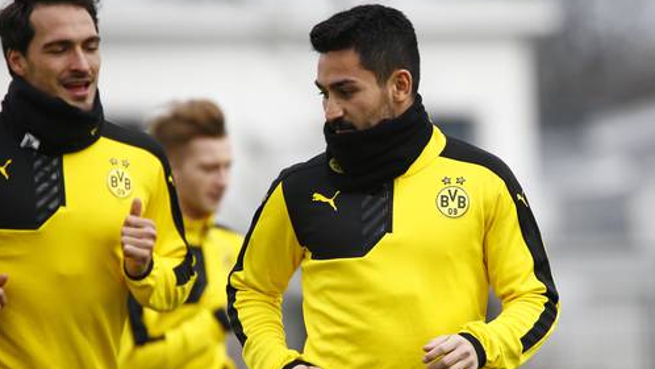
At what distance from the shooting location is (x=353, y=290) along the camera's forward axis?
13.2m

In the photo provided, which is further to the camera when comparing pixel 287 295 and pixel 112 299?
pixel 287 295

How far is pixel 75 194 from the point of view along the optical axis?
47.8 feet

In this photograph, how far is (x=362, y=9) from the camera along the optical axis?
43.8 ft

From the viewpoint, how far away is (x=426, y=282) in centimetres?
1314

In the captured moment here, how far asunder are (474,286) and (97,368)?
2.08 meters

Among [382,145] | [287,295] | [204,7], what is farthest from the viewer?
[204,7]

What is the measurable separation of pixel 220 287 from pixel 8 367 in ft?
13.3

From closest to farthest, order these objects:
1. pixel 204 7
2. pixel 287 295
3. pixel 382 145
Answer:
pixel 382 145 → pixel 287 295 → pixel 204 7

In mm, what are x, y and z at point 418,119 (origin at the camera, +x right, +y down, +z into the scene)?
(319, -227, 13281)

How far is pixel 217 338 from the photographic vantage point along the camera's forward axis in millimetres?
18001

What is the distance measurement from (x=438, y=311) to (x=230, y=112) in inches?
1583

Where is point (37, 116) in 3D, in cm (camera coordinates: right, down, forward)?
(-110, -26, 1446)

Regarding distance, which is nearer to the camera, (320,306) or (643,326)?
(320,306)

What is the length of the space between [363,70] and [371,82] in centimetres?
5

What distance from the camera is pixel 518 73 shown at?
190 feet

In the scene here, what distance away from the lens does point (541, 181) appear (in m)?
72.9

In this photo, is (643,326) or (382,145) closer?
(382,145)

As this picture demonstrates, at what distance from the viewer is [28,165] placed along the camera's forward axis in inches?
573

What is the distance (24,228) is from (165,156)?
1.08 meters

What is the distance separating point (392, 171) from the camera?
1336 cm

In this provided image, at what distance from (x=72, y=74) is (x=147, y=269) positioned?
802 millimetres

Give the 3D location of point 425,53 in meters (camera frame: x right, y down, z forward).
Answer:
(1.45, -1.93, 56.22)
